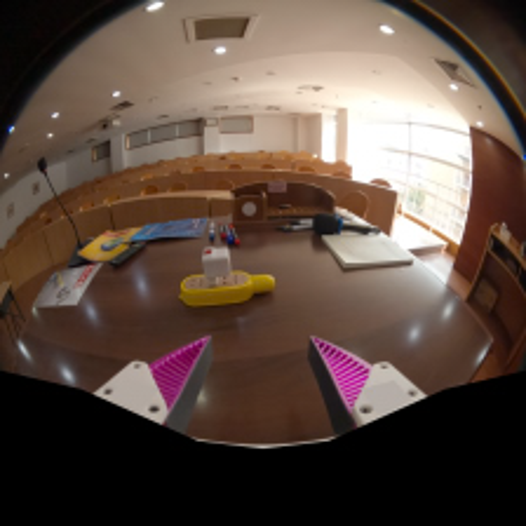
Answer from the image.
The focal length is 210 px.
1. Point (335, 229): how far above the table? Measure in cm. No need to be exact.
3
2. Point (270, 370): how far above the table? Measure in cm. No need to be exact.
0
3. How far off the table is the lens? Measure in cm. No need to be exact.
26
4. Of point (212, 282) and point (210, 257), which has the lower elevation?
point (212, 282)
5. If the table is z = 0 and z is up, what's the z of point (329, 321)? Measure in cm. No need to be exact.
0
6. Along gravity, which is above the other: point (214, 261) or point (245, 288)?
point (214, 261)
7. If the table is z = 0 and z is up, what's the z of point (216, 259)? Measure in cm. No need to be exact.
9
